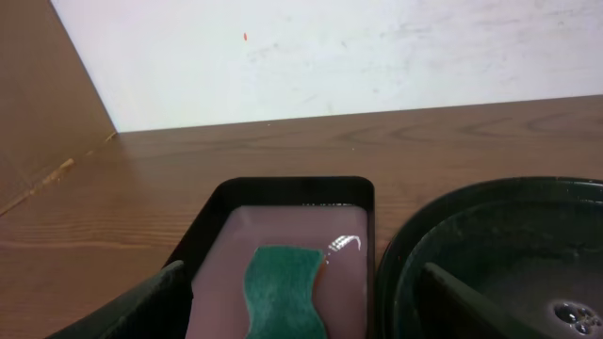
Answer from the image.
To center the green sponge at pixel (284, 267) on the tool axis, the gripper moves 0.016 m left and 0.123 m down.
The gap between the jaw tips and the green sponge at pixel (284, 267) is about 0.182 m.
